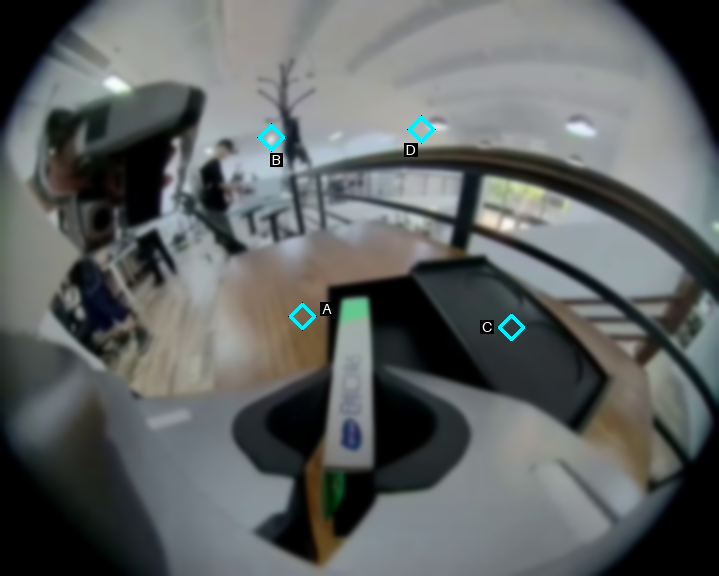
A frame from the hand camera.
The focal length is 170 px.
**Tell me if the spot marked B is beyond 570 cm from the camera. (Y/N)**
N

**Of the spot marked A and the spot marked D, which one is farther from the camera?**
Of the spot marked D and the spot marked A, the more remote from the camera is the spot marked D.

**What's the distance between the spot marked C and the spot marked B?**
As the crow flies, the spot marked C to the spot marked B is 526.9 cm.

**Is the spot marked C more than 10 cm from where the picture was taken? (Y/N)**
Y

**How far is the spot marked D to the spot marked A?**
A string stretched from the spot marked D to the spot marked A would measure 550.4 cm.

